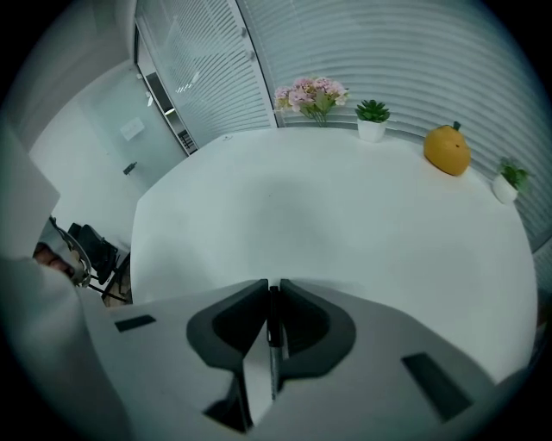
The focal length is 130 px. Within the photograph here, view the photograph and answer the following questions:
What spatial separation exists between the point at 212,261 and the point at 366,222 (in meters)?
0.188

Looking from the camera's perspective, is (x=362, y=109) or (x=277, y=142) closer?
(x=362, y=109)

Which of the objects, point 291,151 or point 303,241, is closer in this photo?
point 303,241

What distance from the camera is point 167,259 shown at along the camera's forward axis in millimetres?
173

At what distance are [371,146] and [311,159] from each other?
133 mm

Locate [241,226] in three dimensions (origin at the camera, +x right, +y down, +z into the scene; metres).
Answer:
(-0.048, 0.012, 0.174)

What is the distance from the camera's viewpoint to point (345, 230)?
0.130m

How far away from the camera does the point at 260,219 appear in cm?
17.2

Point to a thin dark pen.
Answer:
(273, 332)

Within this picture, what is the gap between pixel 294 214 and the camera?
16.3 cm

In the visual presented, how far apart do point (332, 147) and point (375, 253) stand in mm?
228

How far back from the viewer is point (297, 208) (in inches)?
6.54

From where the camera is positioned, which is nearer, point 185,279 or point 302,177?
point 185,279

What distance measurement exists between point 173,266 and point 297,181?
0.234 metres

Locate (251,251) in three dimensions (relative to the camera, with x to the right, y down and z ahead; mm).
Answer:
(-29, 40, 145)

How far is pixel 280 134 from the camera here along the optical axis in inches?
14.53

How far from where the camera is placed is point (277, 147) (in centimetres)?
30.8

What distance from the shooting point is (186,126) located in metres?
0.900
